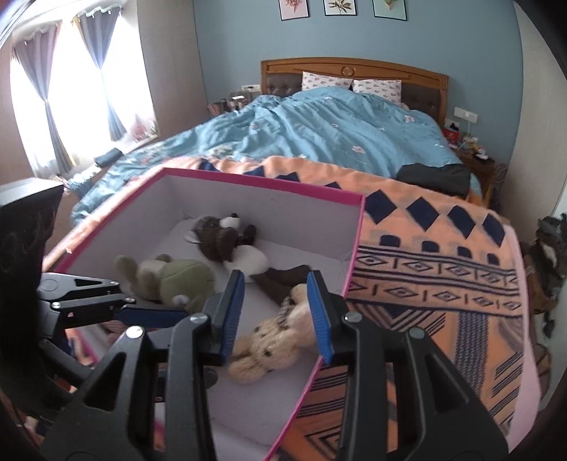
From the camera's point of view, which is nearer: the spot at (366, 96) or the spot at (234, 255)? Answer in a sentence.
In this photo, of the spot at (366, 96) and the spot at (234, 255), the one closer to the camera is the spot at (234, 255).
How far away does the spot at (365, 390) sit from the point where this was shot? Report lengths in centimeters. Answer in a sentence.
The depth of the spot at (365, 390) is 4.4 cm.
Can you tell how far the spot at (339, 50) is from the camera? Report lengths in centimeters. Answer in a sentence.
The camera sees the spot at (339, 50) at a depth of 140.6 cm.
Which is closer to where the photo was taken from, the spot at (157, 287) or the spot at (145, 167)? Answer in a sentence.
Comparing the spot at (157, 287) and the spot at (145, 167), the smaller distance from the camera belongs to the spot at (157, 287).
How far off is the spot at (265, 287) from whoever took this picture? Report lengths in centimeters. Answer in a sentence.
As far as I can tell, the spot at (265, 287) is 22.0 cm from the camera.
